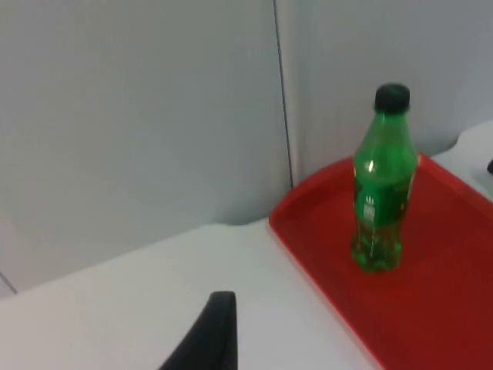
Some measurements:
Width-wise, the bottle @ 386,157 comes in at 5 centimeters.
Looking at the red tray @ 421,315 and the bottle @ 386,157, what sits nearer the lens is the bottle.
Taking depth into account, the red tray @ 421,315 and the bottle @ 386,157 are 19 centimeters apart.
